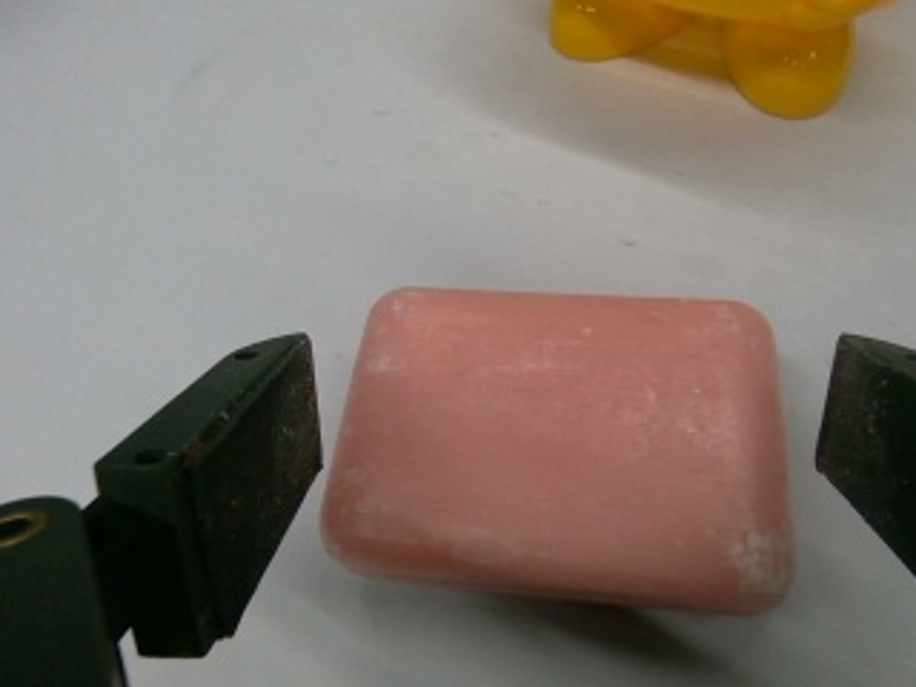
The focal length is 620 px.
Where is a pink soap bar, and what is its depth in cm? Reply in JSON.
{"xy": [556, 462], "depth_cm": 10.2}
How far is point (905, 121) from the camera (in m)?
0.165
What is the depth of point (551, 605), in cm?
11.6
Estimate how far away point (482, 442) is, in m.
0.105
